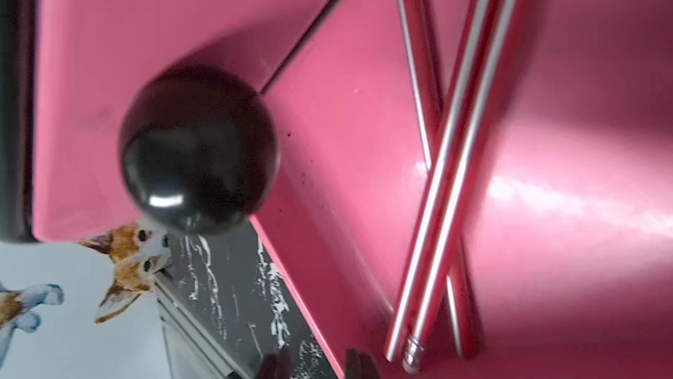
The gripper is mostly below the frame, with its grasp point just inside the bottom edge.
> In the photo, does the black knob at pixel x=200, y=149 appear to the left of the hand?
Yes
